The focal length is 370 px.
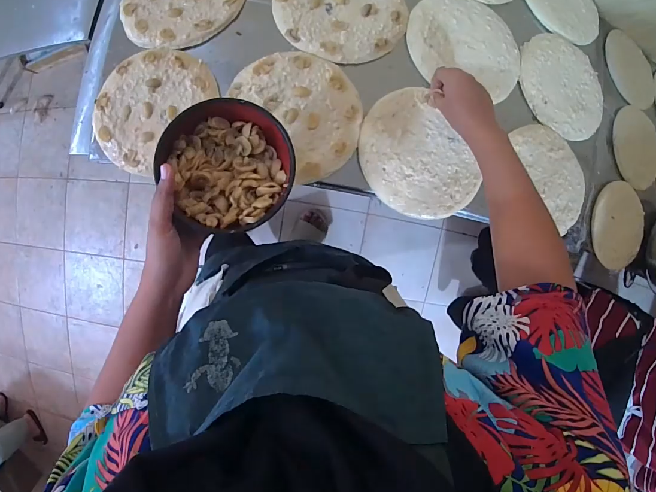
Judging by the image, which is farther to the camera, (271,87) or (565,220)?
(565,220)

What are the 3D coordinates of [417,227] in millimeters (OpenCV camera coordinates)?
(328, -70, 1335)

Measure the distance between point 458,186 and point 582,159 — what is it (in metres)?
0.297

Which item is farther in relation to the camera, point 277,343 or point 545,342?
point 545,342

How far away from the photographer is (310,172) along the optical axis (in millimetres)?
518

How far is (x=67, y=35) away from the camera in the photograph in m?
0.496

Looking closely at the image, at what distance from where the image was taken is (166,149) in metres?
0.345

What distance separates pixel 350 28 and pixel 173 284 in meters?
0.436

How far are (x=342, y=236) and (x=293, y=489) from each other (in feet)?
3.889

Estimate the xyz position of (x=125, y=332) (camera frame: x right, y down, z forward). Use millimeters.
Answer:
(-203, 82, 322)

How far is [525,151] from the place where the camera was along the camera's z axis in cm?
53.9

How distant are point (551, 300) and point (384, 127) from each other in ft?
1.105

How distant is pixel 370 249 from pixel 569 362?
1112mm

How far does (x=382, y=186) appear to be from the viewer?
1.734ft

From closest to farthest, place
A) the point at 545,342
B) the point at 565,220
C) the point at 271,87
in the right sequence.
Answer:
the point at 545,342 → the point at 271,87 → the point at 565,220

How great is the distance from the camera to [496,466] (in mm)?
152

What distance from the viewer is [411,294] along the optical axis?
138.3 centimetres

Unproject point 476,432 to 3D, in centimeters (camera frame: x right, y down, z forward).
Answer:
(8.7, 10.3, 17.7)

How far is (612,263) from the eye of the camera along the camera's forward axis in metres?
0.667

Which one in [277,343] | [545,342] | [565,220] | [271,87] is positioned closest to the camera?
[277,343]

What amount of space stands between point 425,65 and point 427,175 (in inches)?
6.89

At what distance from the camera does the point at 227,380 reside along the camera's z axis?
21.0cm
